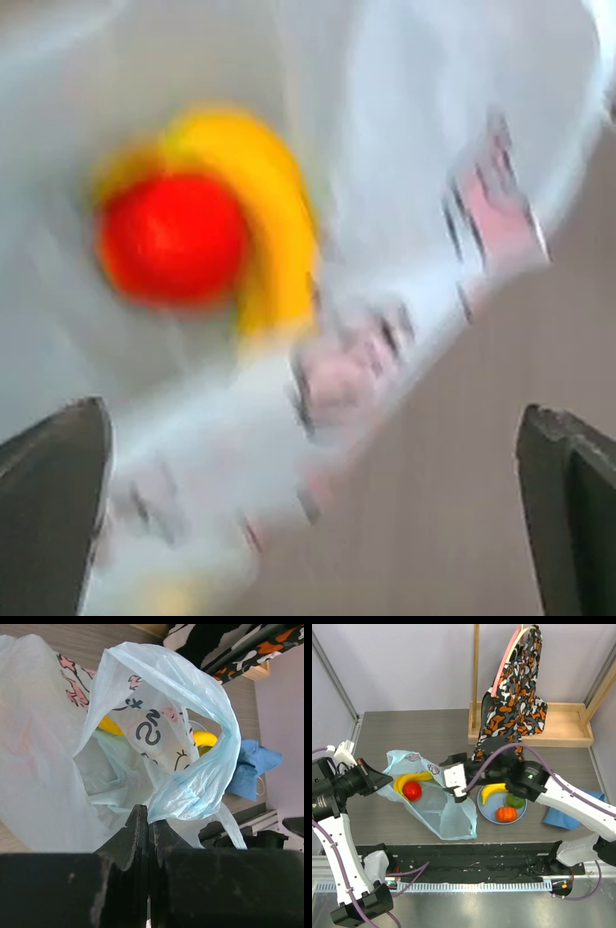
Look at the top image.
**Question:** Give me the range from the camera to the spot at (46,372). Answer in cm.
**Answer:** Around 45.3 cm.

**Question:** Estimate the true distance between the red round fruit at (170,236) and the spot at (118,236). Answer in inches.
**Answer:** Around 1.1 in.

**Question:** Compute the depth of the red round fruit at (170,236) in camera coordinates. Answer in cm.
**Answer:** Around 43.5 cm.

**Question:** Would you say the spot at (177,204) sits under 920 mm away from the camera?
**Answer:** Yep.

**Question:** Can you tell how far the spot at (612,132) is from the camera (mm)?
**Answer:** Around 822 mm.

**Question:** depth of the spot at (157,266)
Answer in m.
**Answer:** Around 0.442 m.

